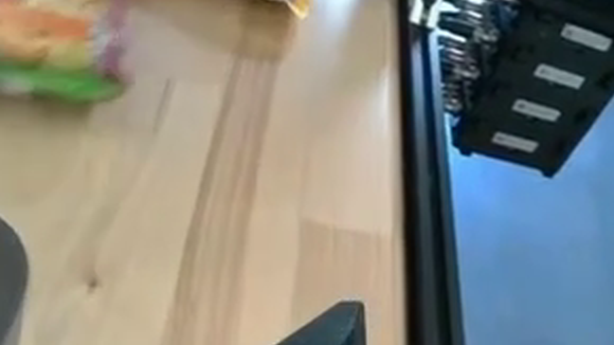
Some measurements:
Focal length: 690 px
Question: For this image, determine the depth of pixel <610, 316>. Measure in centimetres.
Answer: 146.1

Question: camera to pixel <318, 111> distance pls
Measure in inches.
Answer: 15.0

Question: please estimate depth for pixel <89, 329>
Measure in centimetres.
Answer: 26.4

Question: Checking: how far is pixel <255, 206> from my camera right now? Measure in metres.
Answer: 0.323

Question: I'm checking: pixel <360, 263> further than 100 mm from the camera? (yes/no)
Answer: Yes

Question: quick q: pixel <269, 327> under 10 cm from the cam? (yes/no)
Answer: No

